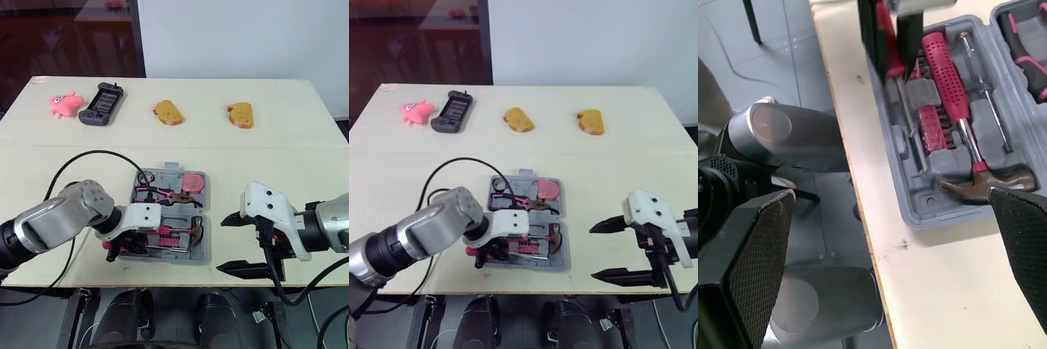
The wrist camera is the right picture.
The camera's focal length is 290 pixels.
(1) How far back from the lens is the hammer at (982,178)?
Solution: 240 millimeters
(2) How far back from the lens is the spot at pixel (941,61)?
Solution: 282 millimeters
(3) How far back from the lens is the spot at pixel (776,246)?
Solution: 82 millimeters
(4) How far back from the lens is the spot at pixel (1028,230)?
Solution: 80 millimeters
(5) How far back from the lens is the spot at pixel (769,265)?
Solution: 76 millimeters
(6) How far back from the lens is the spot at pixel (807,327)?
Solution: 323 millimeters
